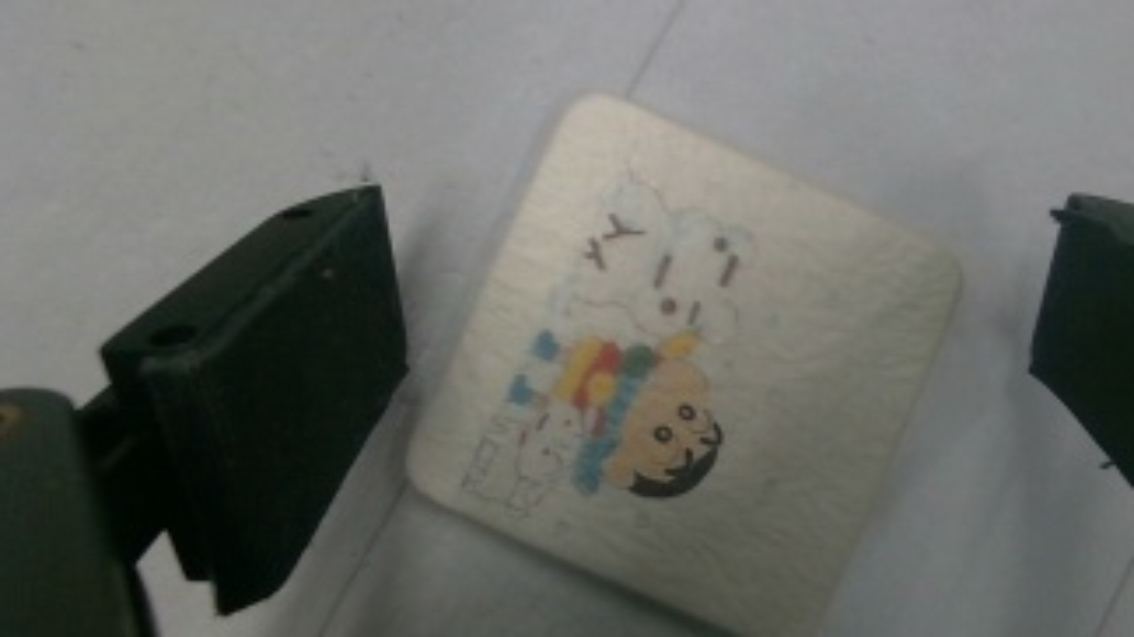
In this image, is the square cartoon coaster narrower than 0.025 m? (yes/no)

no

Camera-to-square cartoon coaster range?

about 0.097 m

